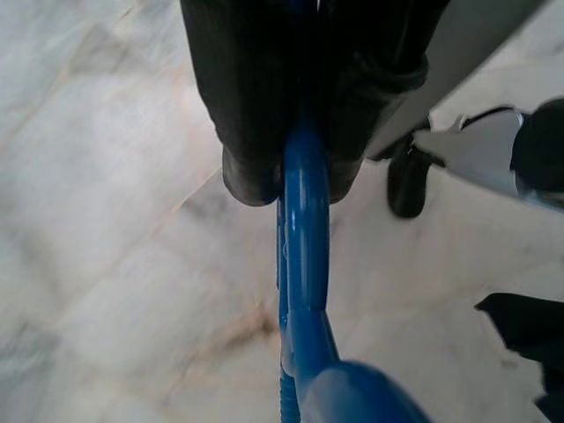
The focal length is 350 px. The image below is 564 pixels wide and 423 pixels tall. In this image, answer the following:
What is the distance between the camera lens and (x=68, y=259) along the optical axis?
597 millimetres

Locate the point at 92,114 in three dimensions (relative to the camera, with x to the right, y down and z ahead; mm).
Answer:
(-324, -175, 604)

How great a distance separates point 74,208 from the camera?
1.976 ft

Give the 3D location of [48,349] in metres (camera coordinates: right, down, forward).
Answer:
(-0.394, 0.228, 0.590)

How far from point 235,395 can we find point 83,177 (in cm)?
46.3

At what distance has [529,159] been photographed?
318 millimetres

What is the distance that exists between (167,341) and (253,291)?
17.0cm

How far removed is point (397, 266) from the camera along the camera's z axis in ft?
2.091

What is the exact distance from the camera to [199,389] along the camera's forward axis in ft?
1.996

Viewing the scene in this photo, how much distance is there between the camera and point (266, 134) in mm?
67

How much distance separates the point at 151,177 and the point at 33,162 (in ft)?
0.654

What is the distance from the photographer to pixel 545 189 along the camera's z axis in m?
0.309

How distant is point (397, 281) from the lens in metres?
0.633

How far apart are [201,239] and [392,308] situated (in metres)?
0.364
